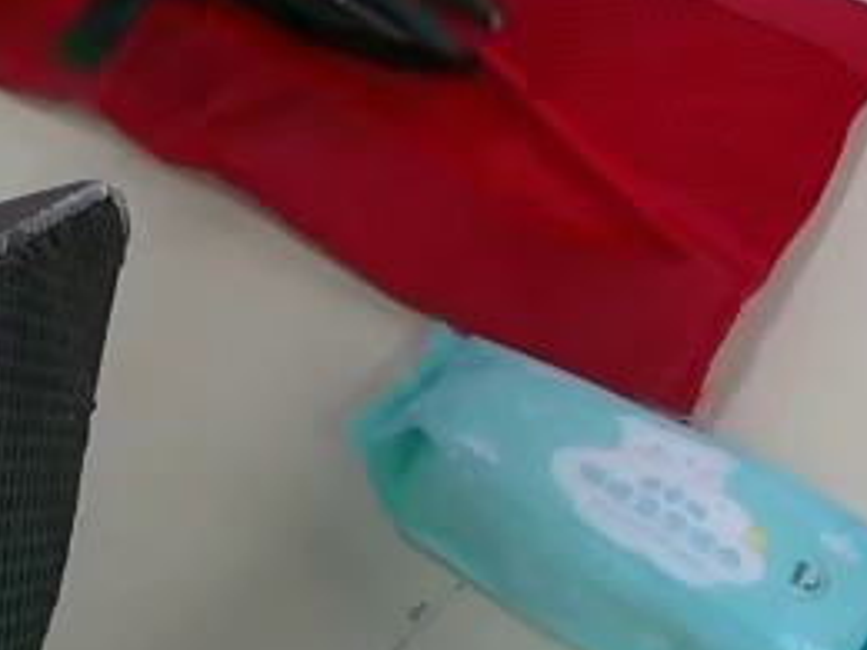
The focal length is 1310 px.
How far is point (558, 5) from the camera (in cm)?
36.3
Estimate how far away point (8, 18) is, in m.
0.336
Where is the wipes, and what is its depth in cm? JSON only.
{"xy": [638, 535], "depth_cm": 22.4}
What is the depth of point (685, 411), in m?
0.264
